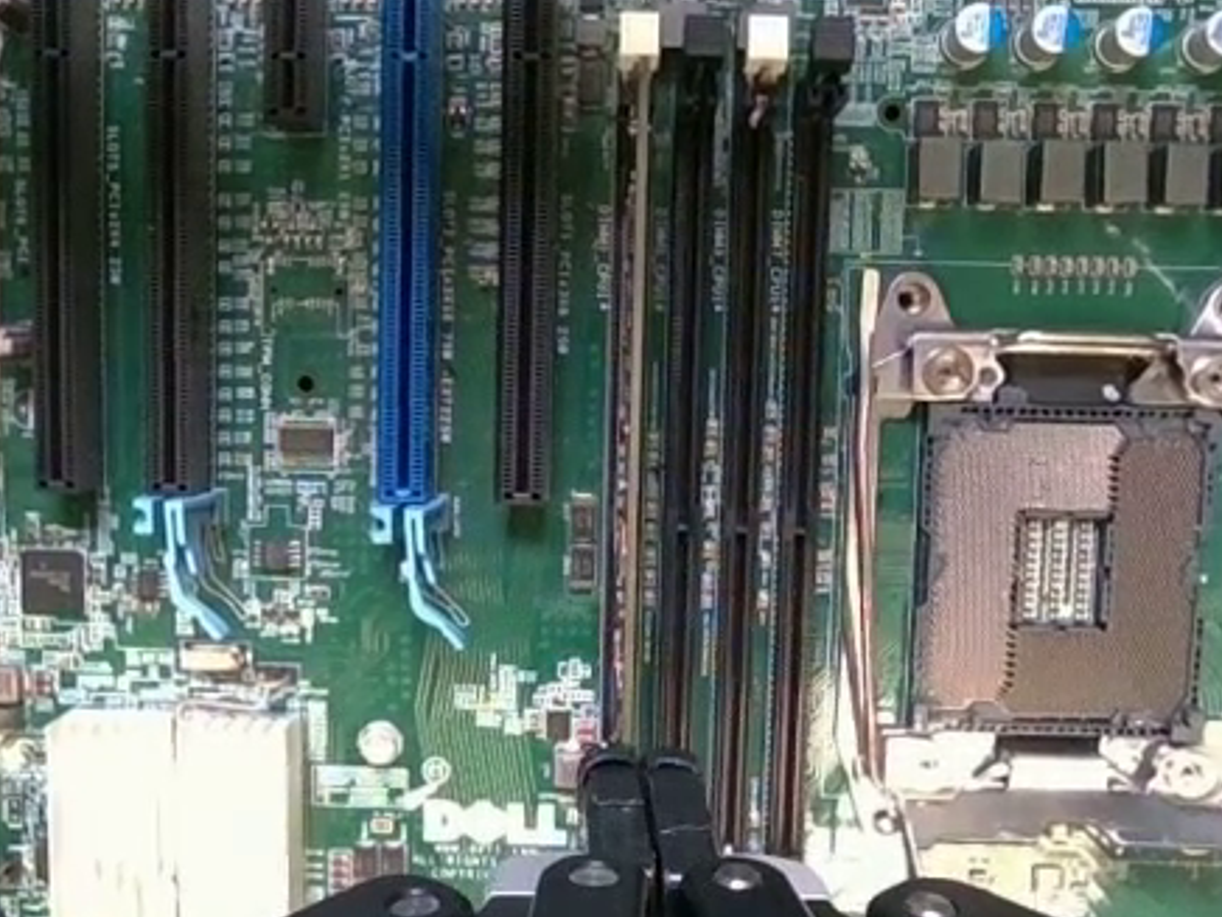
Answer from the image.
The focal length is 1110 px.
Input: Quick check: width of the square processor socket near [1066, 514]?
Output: 4.8 cm
